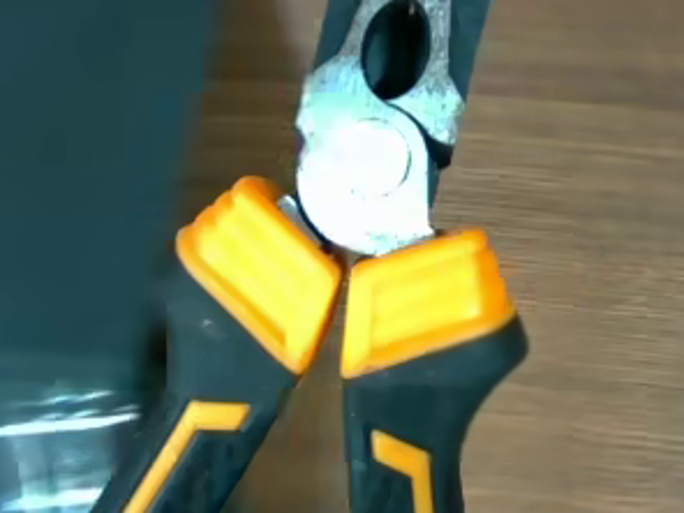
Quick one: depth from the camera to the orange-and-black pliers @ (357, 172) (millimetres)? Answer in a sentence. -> Along the camera's viewing axis, the orange-and-black pliers @ (357, 172) are 84mm out.
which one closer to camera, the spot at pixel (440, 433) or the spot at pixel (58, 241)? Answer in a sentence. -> Between the spot at pixel (58, 241) and the spot at pixel (440, 433), the nearer to the camera turns out to be the spot at pixel (440, 433).
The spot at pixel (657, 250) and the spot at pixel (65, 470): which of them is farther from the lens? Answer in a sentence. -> Looking at the spot at pixel (657, 250) and the spot at pixel (65, 470), the one further back is the spot at pixel (65, 470).
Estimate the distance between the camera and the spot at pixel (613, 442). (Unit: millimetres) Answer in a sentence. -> The estimated depth of the spot at pixel (613, 442) from the camera is 261mm.
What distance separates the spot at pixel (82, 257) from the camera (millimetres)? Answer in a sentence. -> The range from the camera to the spot at pixel (82, 257) is 231mm.
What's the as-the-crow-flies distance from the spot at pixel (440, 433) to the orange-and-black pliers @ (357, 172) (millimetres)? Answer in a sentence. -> The spot at pixel (440, 433) and the orange-and-black pliers @ (357, 172) are 30mm apart.
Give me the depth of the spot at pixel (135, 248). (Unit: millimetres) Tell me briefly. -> The scene depth at the spot at pixel (135, 248) is 229mm.
